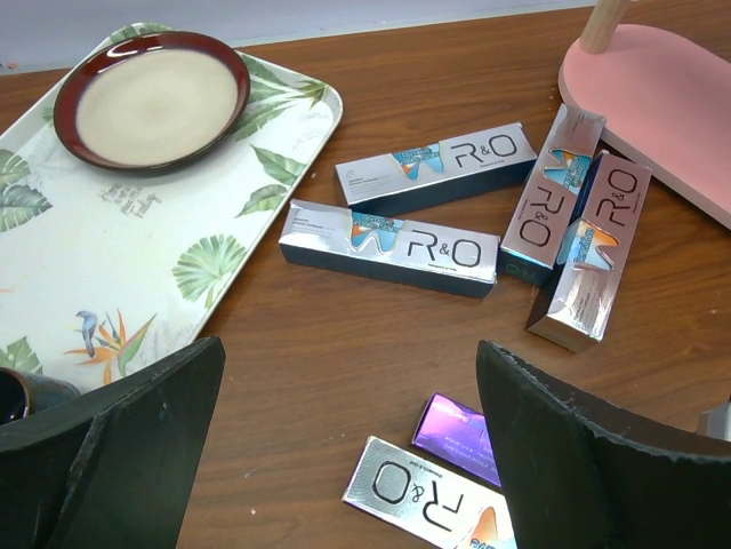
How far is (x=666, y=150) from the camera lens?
1.435 feet

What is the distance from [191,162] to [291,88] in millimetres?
142

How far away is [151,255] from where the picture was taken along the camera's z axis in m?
0.411

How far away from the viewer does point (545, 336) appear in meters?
0.381

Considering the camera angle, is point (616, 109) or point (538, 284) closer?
point (538, 284)

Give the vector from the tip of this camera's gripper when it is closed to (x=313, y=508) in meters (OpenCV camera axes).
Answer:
(-0.036, 0.148, 0.184)

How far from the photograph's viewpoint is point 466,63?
0.526 m

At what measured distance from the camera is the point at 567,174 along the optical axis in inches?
16.18

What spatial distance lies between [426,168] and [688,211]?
0.884ft

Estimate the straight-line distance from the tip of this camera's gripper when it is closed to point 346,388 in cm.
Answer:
23.1

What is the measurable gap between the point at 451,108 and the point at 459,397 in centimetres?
31.6

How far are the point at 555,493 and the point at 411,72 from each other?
0.516 m

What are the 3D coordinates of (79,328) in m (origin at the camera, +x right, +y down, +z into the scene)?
(-0.255, 0.044, 0.383)

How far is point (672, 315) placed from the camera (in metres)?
0.396

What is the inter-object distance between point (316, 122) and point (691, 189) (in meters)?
0.380

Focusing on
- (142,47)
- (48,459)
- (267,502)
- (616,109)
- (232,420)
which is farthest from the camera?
(142,47)

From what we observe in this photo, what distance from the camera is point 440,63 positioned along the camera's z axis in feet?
1.724

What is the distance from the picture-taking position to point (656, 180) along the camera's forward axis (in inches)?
17.94

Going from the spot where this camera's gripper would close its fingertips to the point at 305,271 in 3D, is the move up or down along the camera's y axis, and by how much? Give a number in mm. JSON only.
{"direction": "up", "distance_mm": 31}

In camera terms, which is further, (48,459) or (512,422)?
(512,422)

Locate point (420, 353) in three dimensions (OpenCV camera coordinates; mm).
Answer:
(41, 64, 380)

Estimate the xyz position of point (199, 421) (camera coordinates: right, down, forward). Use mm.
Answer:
(-50, 41, 127)

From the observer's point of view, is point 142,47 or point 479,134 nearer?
point 479,134

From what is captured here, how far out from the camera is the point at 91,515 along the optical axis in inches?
3.06

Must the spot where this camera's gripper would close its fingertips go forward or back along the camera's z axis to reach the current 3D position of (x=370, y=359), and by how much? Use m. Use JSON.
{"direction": "forward", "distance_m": 0.230}

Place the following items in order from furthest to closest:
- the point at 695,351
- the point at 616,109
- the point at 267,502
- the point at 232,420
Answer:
the point at 616,109 → the point at 695,351 → the point at 232,420 → the point at 267,502

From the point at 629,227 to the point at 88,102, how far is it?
22.03 inches
